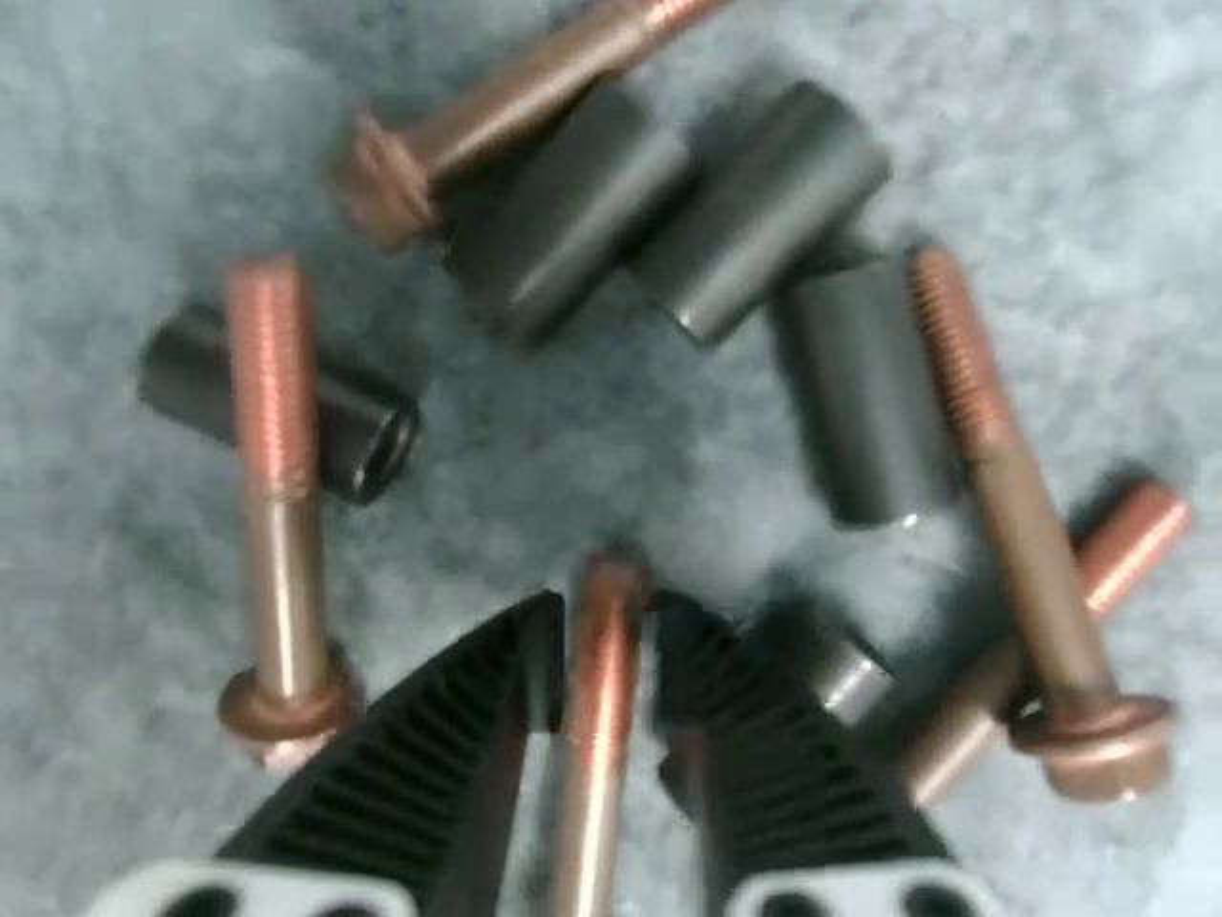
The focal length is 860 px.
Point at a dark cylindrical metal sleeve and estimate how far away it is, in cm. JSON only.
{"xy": [812, 163], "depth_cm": 10.7}
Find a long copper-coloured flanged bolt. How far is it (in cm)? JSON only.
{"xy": [1096, 736], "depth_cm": 10.7}
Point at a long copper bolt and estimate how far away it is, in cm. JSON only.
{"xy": [392, 172], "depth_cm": 11.2}
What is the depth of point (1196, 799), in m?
0.126
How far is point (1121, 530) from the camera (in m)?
0.118
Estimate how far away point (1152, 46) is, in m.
0.115
